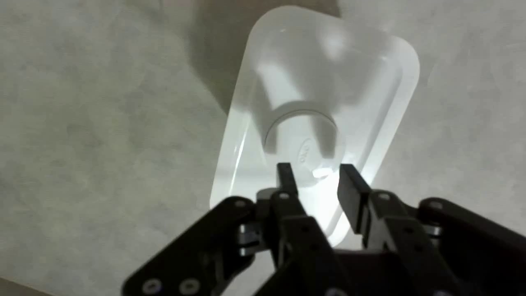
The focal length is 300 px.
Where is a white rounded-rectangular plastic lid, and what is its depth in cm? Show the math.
Position in the image: (327, 79)
Edges: (232, 98), (387, 147)
Size in pixels = sqrt((387 - 232)**2 + (147 - 98)**2) = 163 px
Physical size ~ 10.8 cm
Depth = focal length * physical size / size in pixels = 300 * 10.8 / 163 = 19.9 cm
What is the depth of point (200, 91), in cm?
35.9
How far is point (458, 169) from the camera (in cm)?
37.4
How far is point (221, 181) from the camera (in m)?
0.21
